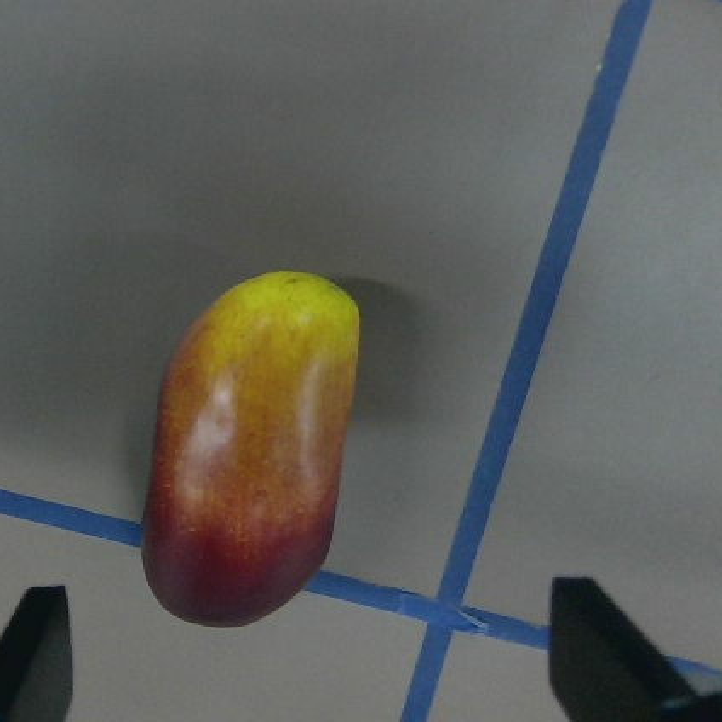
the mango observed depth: 0.229 m.
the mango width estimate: 0.059 m.
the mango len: 0.113 m.
